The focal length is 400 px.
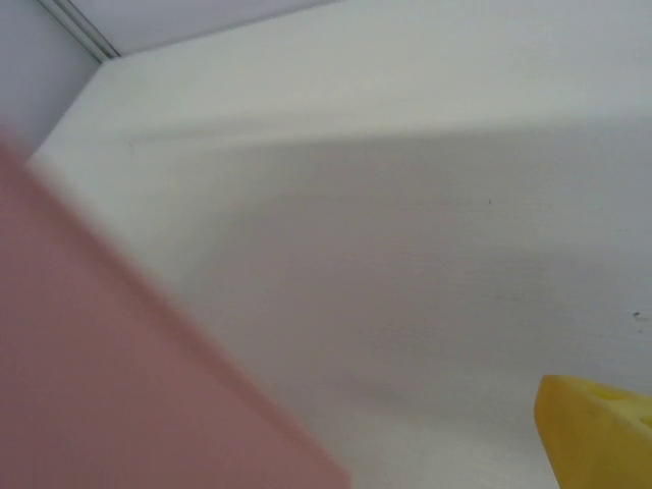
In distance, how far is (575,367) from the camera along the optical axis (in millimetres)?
183

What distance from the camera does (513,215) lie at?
0.231 metres

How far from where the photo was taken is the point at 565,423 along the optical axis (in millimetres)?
83

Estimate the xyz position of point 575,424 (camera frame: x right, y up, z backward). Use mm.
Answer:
(50, -36, -80)

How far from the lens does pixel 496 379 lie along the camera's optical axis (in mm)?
194

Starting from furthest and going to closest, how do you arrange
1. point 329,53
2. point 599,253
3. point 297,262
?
1. point 329,53
2. point 297,262
3. point 599,253

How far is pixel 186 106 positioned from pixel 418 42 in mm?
270

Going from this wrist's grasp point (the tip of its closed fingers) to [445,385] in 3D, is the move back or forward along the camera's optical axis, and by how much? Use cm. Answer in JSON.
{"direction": "forward", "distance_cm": 10.8}

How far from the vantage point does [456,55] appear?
317 mm

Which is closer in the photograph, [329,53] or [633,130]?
[633,130]

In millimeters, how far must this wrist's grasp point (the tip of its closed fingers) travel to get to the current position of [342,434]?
134

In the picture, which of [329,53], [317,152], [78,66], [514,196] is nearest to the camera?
[514,196]

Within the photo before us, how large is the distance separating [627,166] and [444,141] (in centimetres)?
10.8

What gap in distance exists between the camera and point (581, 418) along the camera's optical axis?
78mm

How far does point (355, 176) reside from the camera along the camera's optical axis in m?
0.298

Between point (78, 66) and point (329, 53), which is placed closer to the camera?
point (329, 53)

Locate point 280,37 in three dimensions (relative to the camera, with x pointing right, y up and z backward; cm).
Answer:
(-5.4, 23.7, -45.3)

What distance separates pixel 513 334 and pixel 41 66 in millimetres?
721

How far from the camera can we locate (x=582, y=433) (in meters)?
0.078

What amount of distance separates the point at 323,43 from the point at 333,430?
14.35 inches

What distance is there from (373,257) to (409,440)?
108 mm

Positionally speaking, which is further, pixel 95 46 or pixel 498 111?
pixel 95 46

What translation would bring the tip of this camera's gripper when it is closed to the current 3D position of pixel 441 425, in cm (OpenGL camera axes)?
(5.5, -5.3, -10.0)

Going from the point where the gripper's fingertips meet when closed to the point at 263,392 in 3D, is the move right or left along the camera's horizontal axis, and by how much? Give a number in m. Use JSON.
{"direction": "left", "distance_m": 0.040}

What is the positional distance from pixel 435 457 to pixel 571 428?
12.4cm

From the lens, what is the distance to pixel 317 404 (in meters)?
0.223

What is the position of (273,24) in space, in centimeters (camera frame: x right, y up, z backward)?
(-6.5, 26.4, -47.5)
